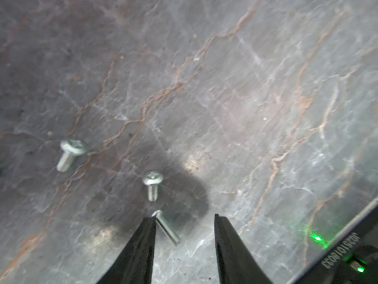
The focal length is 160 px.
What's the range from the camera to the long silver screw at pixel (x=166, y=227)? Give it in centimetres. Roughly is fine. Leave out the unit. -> 10
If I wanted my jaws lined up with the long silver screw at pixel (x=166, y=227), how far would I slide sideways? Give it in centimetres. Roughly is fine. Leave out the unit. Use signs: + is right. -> -1
